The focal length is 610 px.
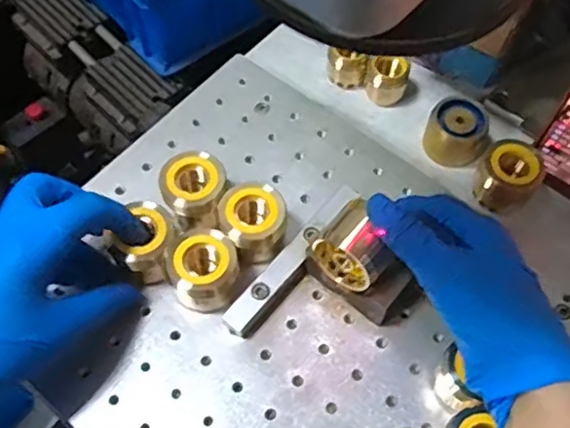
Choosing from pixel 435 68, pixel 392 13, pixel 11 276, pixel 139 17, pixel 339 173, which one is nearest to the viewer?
pixel 392 13

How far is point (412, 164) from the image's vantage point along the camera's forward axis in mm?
444

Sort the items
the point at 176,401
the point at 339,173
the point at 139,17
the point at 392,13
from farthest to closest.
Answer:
the point at 139,17, the point at 339,173, the point at 176,401, the point at 392,13

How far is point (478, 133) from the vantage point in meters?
0.423

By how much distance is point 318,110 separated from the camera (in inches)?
18.22

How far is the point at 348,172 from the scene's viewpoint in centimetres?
43.0

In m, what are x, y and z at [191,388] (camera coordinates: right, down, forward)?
(-0.054, 0.102, 0.356)

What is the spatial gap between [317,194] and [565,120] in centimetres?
17.0

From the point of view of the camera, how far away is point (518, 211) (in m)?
0.427

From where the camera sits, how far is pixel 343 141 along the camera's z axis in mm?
444

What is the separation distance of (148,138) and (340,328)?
0.632ft

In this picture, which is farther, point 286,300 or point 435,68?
point 435,68

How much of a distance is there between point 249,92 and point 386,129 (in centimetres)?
10.5

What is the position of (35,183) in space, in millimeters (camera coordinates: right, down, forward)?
(-134, -16, 340)

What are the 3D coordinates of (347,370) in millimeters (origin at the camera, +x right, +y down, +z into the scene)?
(37, 93, 358)

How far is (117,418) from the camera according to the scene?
347mm

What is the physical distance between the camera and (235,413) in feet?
1.144

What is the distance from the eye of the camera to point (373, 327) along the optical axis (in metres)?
0.372

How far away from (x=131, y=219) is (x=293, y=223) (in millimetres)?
103

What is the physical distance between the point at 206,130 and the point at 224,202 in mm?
87

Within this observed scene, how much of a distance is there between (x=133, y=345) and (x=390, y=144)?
9.00 inches

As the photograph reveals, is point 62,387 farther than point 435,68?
No

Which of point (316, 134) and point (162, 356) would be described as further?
point (316, 134)
